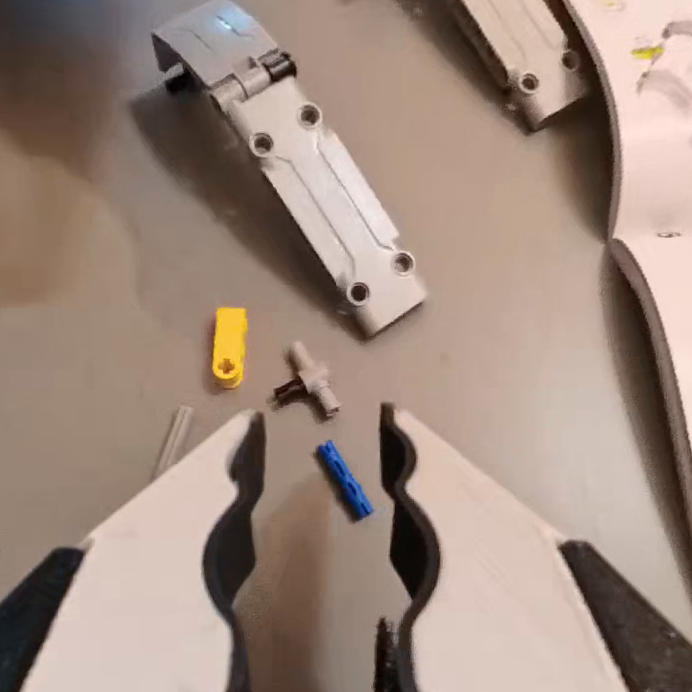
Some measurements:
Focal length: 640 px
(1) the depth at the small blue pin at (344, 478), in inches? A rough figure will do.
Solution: 7 in.
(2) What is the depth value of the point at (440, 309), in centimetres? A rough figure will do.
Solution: 20 cm.
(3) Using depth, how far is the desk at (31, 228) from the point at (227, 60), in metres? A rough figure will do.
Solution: 0.08 m.
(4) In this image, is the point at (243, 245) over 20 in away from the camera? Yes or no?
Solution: No.
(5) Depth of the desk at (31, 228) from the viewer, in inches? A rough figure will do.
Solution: 8 in.
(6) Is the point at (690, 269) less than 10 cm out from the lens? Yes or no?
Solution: No.
